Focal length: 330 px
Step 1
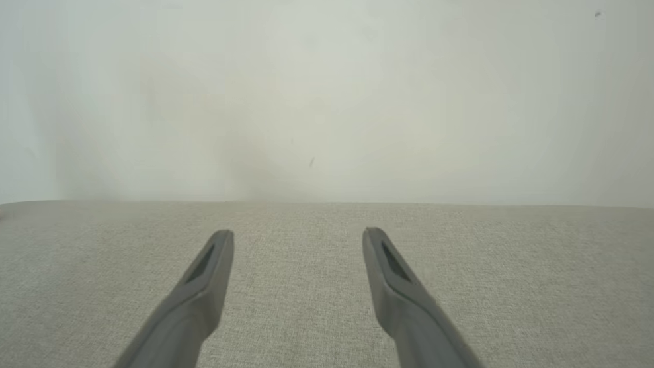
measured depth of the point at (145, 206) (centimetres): 41.6
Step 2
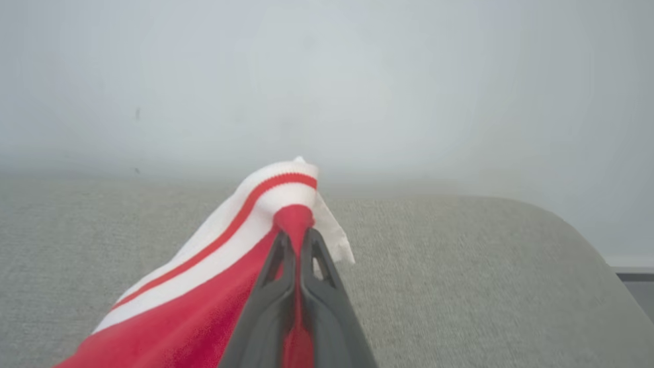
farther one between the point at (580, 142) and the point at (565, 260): point at (580, 142)
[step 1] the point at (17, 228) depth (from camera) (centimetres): 37.6
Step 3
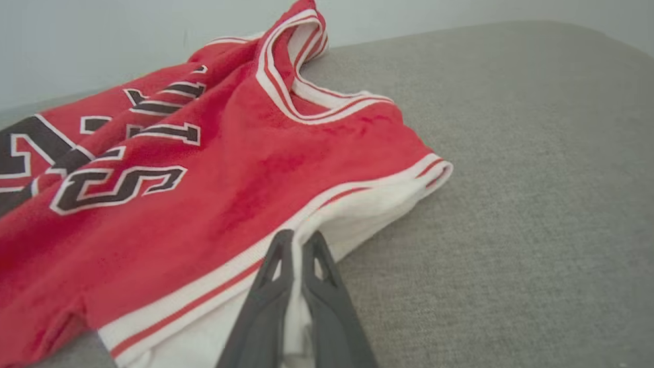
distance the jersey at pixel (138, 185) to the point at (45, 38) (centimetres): 47.6
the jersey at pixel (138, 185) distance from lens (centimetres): 17.8
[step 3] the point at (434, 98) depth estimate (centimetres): 24.0
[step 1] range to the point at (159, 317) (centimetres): 7.0
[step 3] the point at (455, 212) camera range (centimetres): 15.6
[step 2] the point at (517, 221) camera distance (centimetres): 28.0
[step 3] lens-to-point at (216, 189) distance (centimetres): 16.5
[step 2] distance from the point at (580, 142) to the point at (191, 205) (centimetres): 49.1
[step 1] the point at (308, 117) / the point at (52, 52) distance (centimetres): 45.2
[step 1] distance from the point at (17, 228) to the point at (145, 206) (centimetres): 15.9
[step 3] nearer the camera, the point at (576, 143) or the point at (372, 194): point at (372, 194)
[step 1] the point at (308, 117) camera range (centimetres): 52.5
